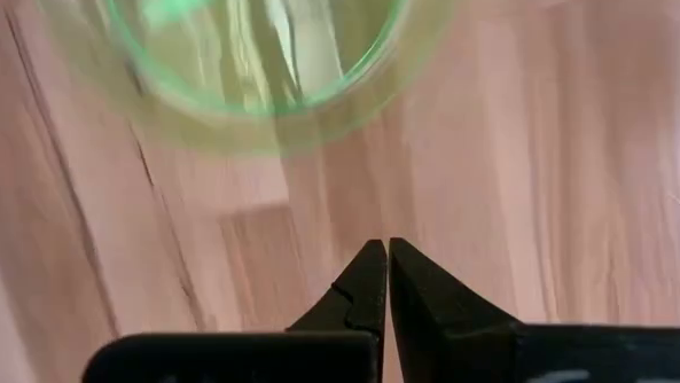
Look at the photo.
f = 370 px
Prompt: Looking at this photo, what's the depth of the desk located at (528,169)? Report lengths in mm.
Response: 155 mm

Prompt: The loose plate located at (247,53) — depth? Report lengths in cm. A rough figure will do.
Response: 15 cm

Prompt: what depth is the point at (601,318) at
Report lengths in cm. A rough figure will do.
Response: 16 cm

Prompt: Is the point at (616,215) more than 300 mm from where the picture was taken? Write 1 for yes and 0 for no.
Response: 0

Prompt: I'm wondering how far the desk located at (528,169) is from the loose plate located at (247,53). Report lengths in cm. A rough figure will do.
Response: 13 cm

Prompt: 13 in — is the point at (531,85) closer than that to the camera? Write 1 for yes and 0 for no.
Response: 1

